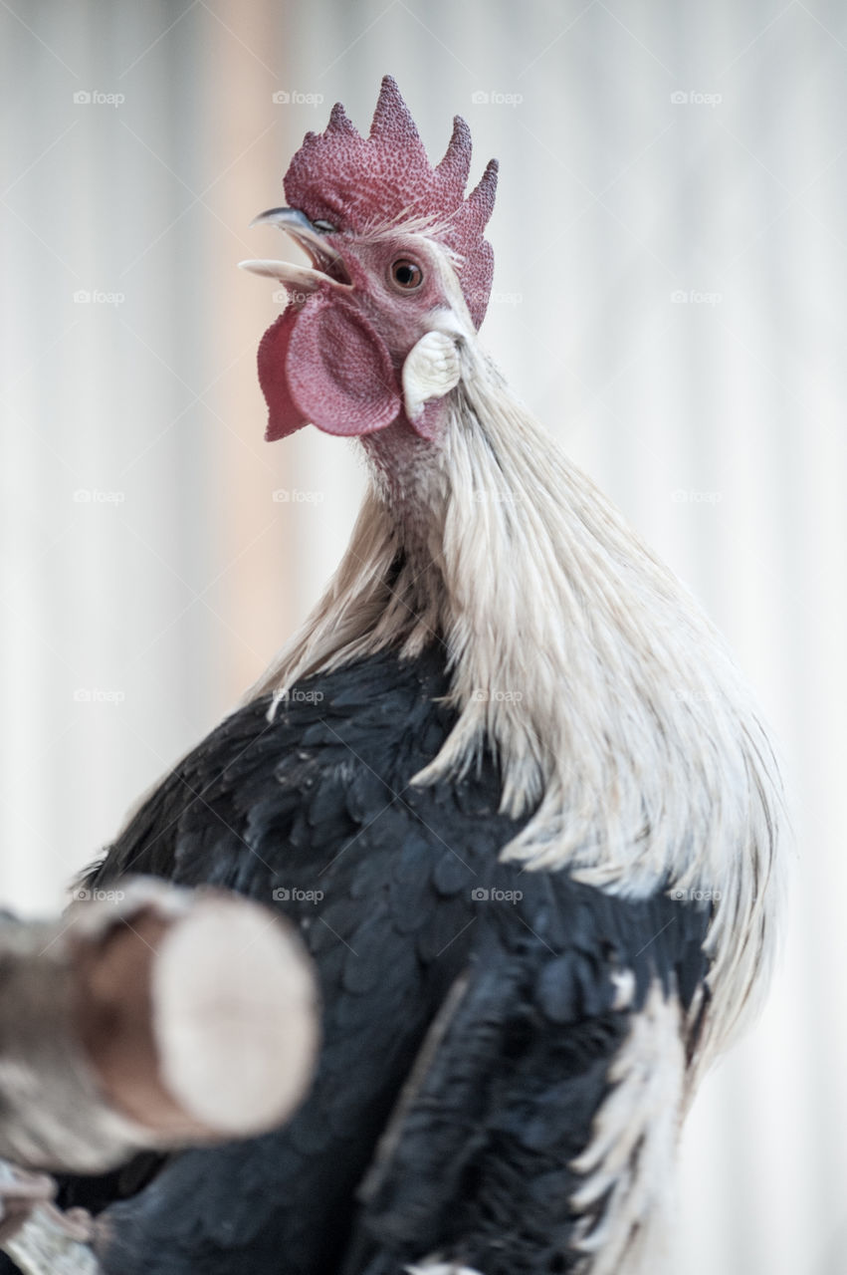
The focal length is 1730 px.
Query: Estimate the distance between the camera and the cut log end. Use inches.
Result: approximately 16.3 inches
Query: Camera distance of the point at (532, 894)? Use inches.
Result: approximately 23.3 inches
Query: How much more distant than the point at (137, 1054) is the point at (565, 774)? Use inches.
Result: approximately 8.2 inches
Query: Tell me the distance between the point at (565, 774) and the cut log end seen at (201, 1019). Use inches.
Result: approximately 9.2 inches
Query: Give me the depth of the point at (160, 1061). Use inches.
Result: approximately 16.1 inches
